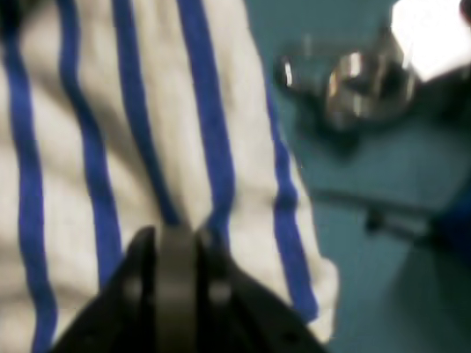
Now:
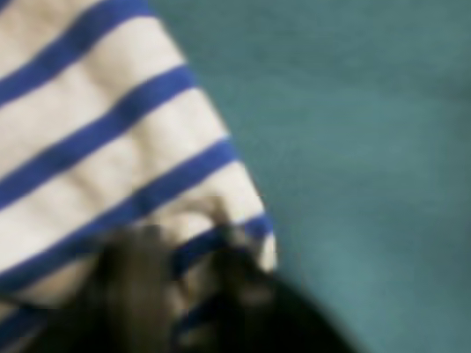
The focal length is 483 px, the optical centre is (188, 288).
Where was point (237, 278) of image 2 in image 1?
on the gripper
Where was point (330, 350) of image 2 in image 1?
on the gripper
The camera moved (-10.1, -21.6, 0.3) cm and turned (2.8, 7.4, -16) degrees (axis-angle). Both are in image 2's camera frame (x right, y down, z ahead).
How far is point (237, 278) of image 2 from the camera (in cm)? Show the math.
In image 1: it moves with the camera, so can't triangulate
Depth by eye ≈ 9.3 cm
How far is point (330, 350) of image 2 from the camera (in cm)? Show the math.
In image 1: it moves with the camera, so can't triangulate
Depth by eye ≈ 7.6 cm
